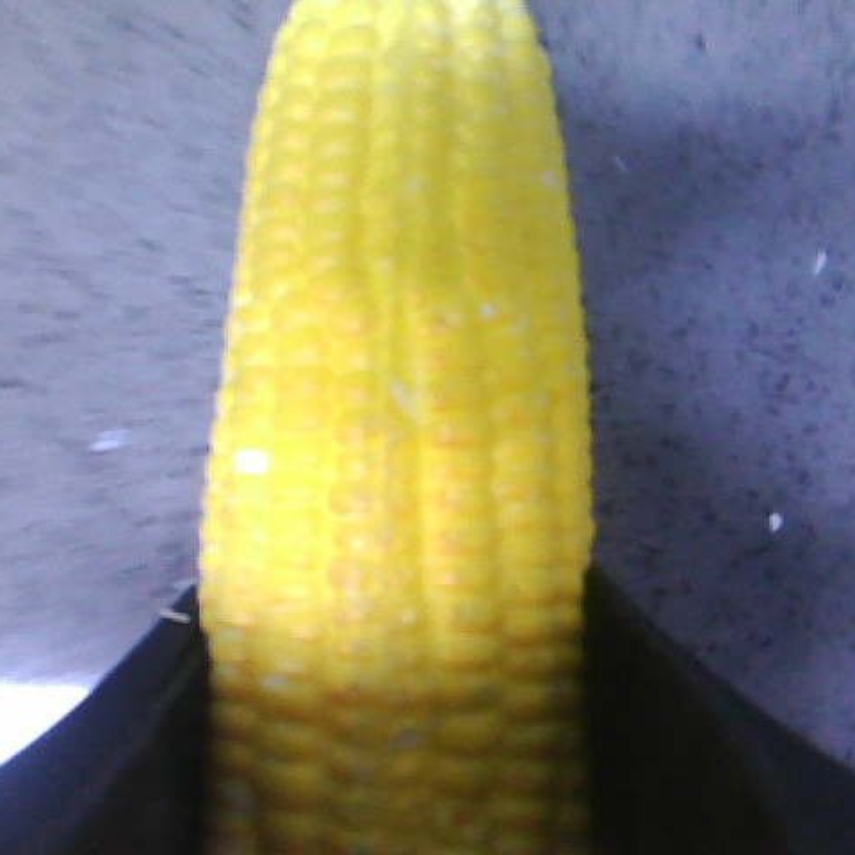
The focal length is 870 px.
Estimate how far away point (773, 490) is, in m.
0.17
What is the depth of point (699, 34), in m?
0.18
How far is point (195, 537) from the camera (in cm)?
16.9
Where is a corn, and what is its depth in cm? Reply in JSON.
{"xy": [398, 526], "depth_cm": 8.9}
